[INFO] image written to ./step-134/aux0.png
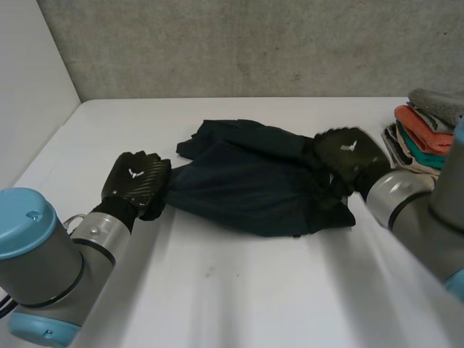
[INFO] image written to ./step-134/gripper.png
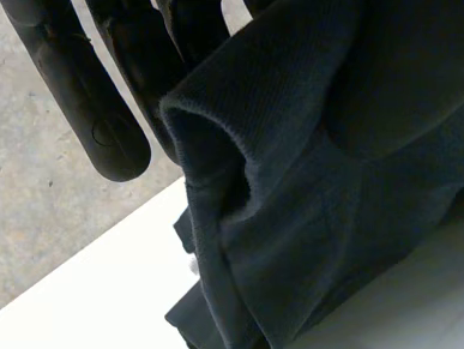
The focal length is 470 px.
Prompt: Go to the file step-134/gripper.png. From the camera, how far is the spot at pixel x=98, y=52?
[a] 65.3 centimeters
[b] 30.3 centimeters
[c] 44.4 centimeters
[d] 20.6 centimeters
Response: a

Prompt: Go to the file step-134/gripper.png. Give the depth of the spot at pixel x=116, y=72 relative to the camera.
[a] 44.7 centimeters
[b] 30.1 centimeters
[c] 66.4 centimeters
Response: c

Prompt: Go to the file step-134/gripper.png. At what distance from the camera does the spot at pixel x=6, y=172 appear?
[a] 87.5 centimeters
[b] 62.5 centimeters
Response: b

